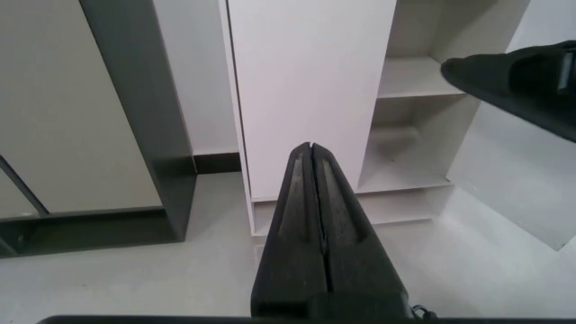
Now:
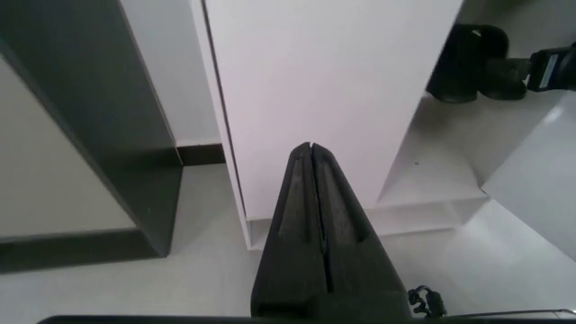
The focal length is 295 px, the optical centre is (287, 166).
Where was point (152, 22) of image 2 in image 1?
[182, 53]
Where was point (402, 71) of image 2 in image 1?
[361, 72]
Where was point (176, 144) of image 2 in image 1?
[193, 153]
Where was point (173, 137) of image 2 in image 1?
[191, 146]
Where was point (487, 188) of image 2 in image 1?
[450, 176]
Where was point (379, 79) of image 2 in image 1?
[345, 78]
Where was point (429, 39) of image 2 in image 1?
[375, 48]
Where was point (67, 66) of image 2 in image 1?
[130, 72]
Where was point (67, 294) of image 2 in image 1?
[98, 272]
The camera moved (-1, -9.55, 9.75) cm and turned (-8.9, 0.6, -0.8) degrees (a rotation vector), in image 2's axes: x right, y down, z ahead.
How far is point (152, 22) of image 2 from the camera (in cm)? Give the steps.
In image 1: (182, 53)
Lens distortion: small
With the camera's turn undone = (182, 53) rotated by (8.9, -0.6, 0.8) degrees = (172, -6)
Disparity in y = -6 − 22 = -28 px
Pixels from centre = -6 − 166 = -172 px
Depth = (focal length × move down − pixels from centre × move ahead) ÷ disparity = (295 × (-9.55) − (-172) × 9.75) ÷ (-28) = (-2817.25 − (-1677)) ÷ (-28) = -1140.25 ÷ (-28) = 40.7 cm
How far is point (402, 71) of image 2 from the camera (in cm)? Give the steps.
In image 1: (361, 72)
Lens distortion: small
With the camera's turn undone = (361, 72) rotated by (8.9, -0.6, 0.8) degrees = (364, 20)
Disparity in y = 20 − 71 = -51 px
Pixels from centre = 20 − 166 = -146 px
Depth = (focal length × move down − pixels from centre × move ahead) ÷ disparity = (295 × (-9.55) − (-146) × 9.75) ÷ (-51) = (-2817.25 − (-1423.5)) ÷ (-51) = -1393.75 ÷ (-51) = 27.3 cm
